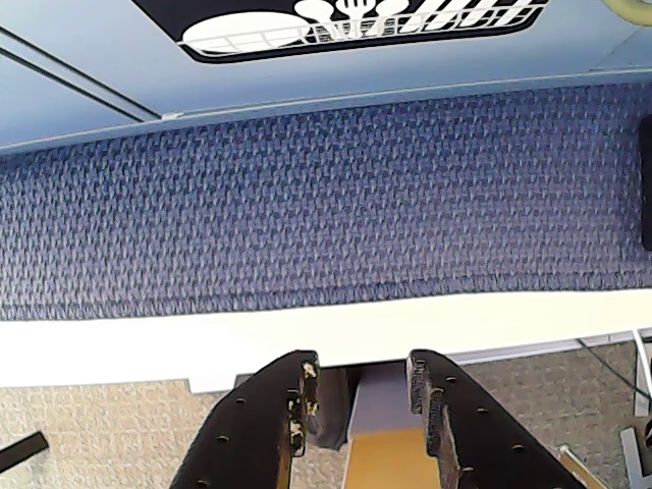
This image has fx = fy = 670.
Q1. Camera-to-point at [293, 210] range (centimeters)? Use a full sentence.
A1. The range from the camera to the point at [293, 210] is 32.8 centimetres.

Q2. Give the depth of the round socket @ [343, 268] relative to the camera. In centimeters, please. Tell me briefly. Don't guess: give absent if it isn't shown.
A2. absent

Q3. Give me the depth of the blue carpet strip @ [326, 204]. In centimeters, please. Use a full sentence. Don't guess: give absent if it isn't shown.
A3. In camera coordinates, the blue carpet strip @ [326, 204] has a depth of 32.7 centimetres.

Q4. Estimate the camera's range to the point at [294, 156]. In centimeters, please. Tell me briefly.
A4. The point at [294, 156] is at a depth of 32.5 centimetres.

